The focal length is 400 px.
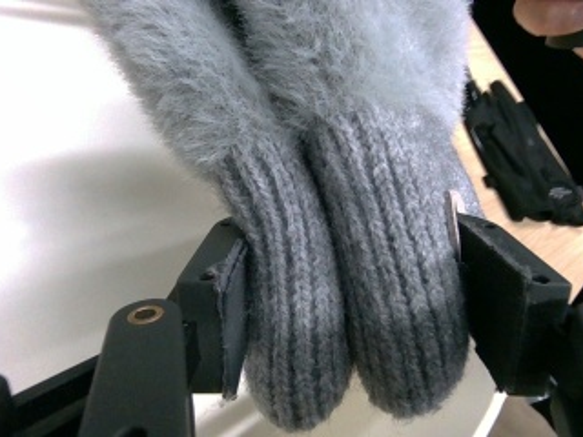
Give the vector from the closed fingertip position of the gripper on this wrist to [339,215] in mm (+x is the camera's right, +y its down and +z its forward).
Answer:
(-7, -8, -28)

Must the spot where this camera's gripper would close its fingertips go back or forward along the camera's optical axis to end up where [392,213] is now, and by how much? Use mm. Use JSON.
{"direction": "back", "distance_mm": 32}

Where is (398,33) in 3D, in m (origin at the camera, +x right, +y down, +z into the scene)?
(0.024, -0.041, 0.086)

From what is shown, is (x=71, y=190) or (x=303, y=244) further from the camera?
(x=71, y=190)

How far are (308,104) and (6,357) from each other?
0.477 ft

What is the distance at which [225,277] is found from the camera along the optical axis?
7.4cm

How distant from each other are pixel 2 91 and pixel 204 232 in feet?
0.356

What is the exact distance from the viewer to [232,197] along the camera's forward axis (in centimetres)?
8.6

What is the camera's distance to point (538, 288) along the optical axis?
0.066 metres

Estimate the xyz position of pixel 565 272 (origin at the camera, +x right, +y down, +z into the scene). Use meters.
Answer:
(0.306, 0.060, 0.418)

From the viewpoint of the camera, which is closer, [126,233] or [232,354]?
[232,354]

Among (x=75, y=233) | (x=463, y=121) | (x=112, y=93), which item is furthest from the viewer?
(x=463, y=121)

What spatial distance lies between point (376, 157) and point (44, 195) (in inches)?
6.15

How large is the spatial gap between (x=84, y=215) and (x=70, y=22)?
4.41 inches

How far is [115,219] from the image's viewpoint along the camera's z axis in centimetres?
19.0

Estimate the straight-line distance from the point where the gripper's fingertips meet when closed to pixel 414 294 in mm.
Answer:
35

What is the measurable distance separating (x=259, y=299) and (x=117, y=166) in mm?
148

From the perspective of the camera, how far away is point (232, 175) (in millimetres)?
86

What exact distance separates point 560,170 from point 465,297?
53.3 centimetres

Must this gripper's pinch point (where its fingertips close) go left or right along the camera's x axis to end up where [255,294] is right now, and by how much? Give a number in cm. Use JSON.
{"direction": "left", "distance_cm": 2.5}

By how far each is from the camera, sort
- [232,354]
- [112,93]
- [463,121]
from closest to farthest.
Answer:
[232,354], [112,93], [463,121]

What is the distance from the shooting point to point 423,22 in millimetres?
90

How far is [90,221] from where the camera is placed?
0.602ft

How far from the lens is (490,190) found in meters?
0.400

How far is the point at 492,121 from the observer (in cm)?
44.9

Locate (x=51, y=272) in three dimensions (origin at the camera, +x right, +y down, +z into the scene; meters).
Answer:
(-0.097, 0.022, 0.167)
